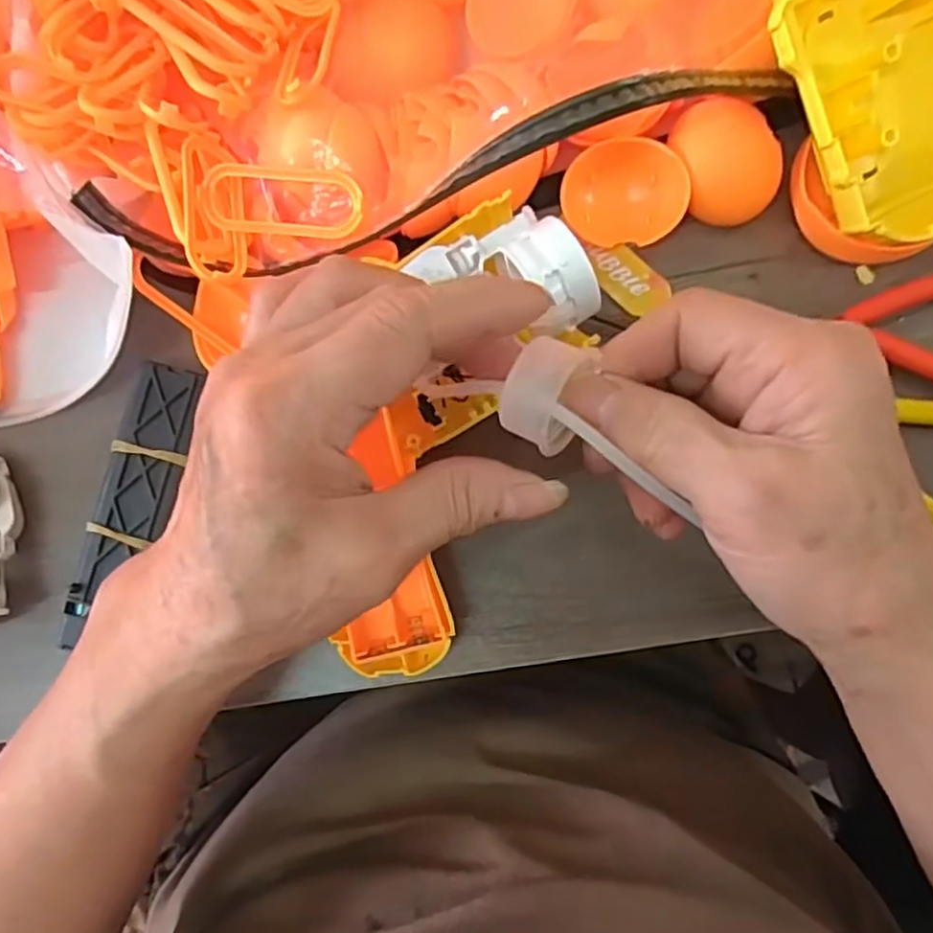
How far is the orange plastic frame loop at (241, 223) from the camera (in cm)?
22.9
